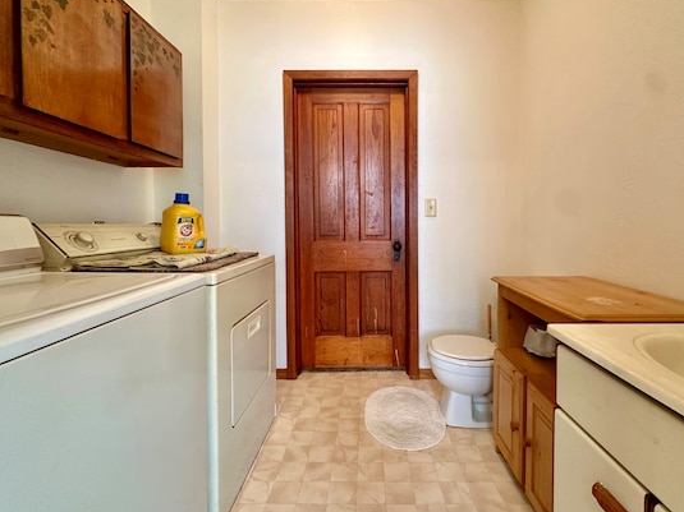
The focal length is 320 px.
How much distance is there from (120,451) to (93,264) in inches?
28.4

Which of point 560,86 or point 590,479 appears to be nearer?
point 590,479

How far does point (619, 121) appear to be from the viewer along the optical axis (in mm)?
1178

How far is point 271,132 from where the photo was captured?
219 centimetres

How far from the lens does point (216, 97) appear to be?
85.5 inches

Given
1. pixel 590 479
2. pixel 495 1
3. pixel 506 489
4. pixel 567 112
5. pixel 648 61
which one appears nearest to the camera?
pixel 590 479

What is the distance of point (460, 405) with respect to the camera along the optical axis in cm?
164

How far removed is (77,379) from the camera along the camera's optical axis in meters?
0.60

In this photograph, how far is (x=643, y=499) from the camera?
1.66 feet

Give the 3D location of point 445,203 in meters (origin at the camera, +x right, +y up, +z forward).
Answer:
(0.71, 0.35, 2.13)

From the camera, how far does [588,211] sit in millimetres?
1363

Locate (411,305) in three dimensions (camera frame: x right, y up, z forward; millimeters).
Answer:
(479, -337, 2167)

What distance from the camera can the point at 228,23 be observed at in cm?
217

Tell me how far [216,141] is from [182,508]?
194 cm

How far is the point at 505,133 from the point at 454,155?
37cm

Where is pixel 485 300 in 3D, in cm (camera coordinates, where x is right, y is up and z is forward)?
(99, -30, 214)

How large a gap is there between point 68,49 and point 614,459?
184 cm

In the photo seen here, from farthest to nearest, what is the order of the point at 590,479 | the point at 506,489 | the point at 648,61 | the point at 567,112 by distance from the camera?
the point at 567,112, the point at 506,489, the point at 648,61, the point at 590,479

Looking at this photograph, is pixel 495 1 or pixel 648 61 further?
pixel 495 1

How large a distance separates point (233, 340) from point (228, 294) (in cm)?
18

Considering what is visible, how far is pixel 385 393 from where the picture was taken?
6.56ft

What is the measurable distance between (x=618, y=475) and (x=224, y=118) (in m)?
2.47

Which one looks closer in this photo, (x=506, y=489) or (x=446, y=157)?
(x=506, y=489)
